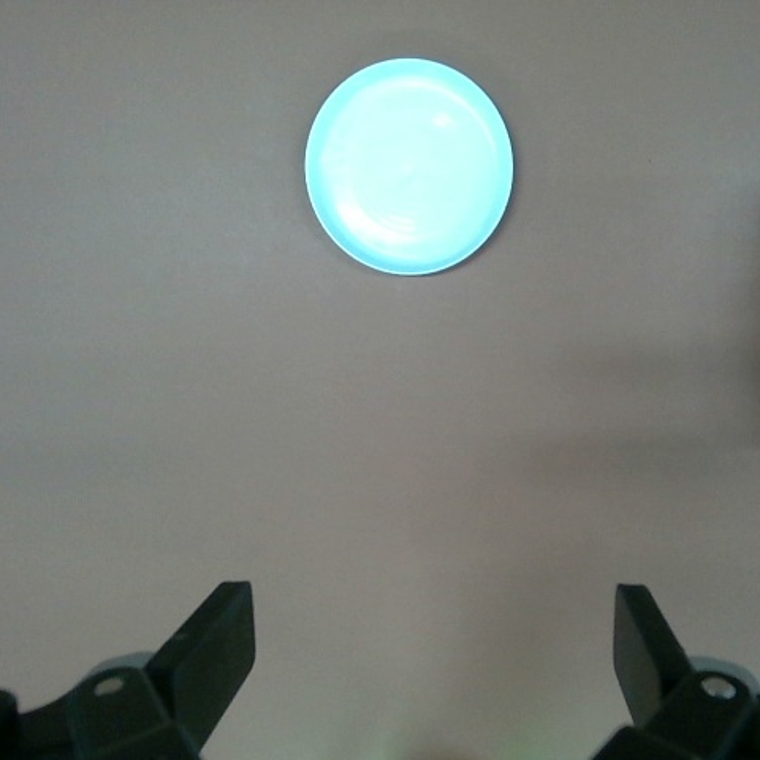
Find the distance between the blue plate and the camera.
55.5 centimeters
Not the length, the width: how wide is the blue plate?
18.5 centimeters
